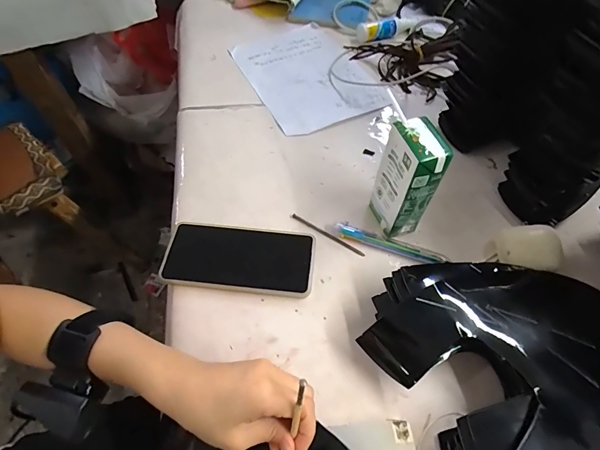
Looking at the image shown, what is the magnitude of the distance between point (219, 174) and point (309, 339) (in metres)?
0.24

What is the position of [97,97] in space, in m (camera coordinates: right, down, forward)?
(-0.531, -0.336, 0.922)

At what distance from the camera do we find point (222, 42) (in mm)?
666

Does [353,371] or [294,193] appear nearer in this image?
[353,371]

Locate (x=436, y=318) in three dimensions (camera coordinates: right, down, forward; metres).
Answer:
(0.120, 0.082, 0.308)

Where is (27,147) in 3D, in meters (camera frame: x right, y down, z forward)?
(-0.614, -0.175, 0.790)

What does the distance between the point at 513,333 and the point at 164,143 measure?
1.10 meters

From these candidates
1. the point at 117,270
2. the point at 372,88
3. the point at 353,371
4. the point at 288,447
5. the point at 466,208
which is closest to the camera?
the point at 288,447

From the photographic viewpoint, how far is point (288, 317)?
0.36 metres

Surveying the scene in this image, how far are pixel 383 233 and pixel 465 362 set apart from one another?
15.6 cm

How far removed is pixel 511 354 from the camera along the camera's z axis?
29.2 cm

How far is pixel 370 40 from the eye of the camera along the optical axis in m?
0.63

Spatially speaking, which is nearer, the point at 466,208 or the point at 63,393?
the point at 63,393

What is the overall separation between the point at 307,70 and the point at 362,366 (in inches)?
18.58

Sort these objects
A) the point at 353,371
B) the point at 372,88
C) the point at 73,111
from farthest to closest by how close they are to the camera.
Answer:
the point at 73,111, the point at 372,88, the point at 353,371

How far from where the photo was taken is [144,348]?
283 millimetres

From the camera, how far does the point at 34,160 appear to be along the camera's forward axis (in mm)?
763

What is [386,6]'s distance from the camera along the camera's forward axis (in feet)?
2.30

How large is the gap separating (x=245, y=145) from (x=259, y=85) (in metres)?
0.14

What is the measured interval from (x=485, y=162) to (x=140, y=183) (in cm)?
104.1

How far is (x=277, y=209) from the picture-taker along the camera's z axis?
432 millimetres

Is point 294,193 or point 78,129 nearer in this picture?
point 294,193

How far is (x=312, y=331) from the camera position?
0.35m
